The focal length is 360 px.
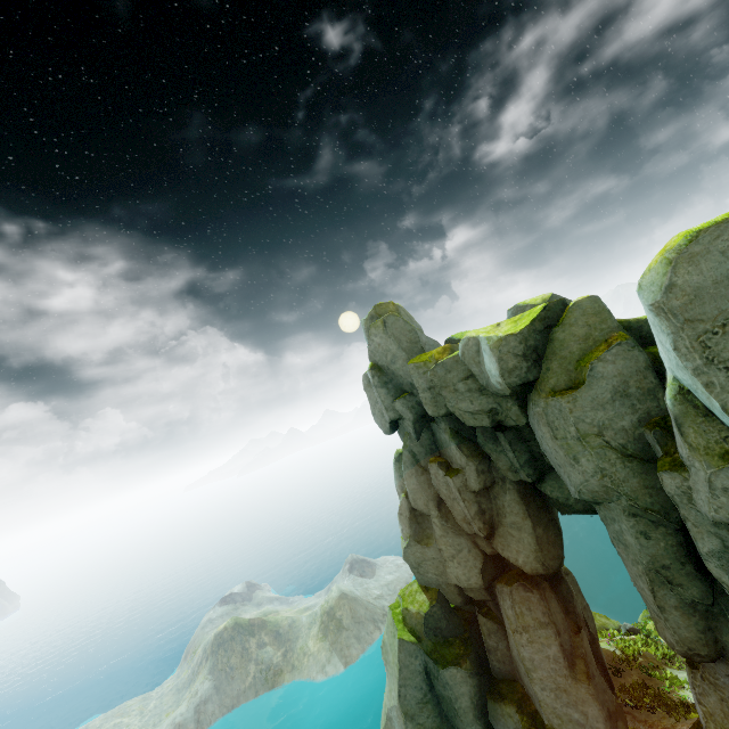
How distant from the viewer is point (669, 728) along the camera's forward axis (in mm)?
13617

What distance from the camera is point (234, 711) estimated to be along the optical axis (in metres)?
41.3

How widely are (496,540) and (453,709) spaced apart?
7.60m

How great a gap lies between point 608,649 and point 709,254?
20874mm

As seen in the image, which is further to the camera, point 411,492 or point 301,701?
point 301,701

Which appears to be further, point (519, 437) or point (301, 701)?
point (301, 701)

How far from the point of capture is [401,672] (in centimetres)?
1596

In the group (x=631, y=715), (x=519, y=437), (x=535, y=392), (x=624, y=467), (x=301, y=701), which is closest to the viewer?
(x=624, y=467)

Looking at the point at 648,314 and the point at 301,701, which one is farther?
the point at 301,701

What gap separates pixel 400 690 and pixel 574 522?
233 ft

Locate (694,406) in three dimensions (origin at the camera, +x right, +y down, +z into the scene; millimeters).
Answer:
(5979, 754, 6609)

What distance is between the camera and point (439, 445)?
16.2m

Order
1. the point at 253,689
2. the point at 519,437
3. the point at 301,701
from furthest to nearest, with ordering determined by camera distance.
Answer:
the point at 253,689 > the point at 301,701 > the point at 519,437

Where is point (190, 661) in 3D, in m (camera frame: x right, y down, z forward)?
(-24.65, 42.10, 51.72)

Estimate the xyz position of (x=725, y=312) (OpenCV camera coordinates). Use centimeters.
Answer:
(583, -84, 590)

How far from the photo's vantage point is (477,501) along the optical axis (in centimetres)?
1458

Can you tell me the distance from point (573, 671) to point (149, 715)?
5566cm

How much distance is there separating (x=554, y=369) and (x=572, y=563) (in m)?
69.3

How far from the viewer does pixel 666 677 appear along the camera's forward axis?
16.1 meters

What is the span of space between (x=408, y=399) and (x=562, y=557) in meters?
8.47

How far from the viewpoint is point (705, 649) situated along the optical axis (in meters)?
8.69

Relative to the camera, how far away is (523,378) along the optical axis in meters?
10.1

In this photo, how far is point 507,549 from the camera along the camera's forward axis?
14.5 meters
